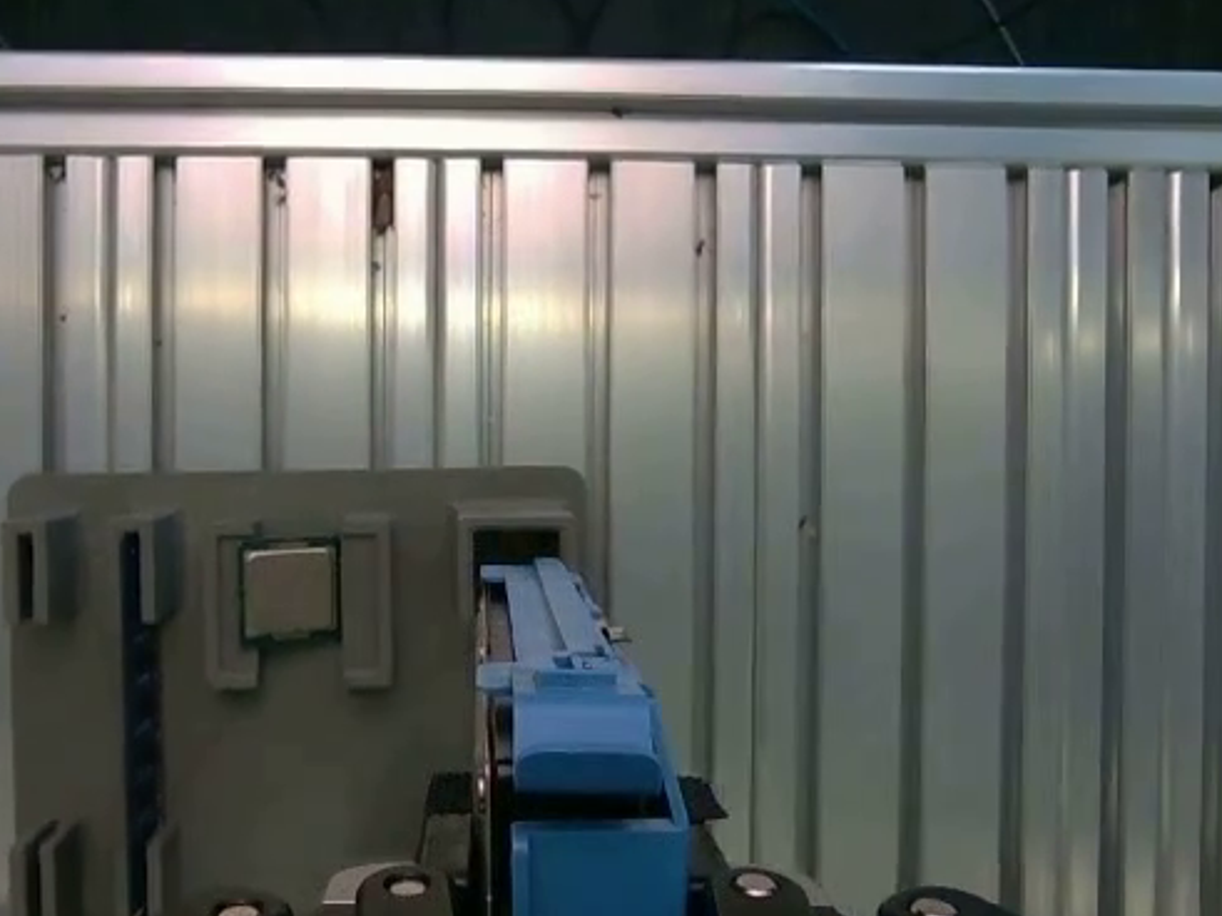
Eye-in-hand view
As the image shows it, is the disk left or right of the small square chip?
Right
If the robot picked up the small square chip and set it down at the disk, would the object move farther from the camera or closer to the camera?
Closer
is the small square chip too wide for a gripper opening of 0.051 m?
No
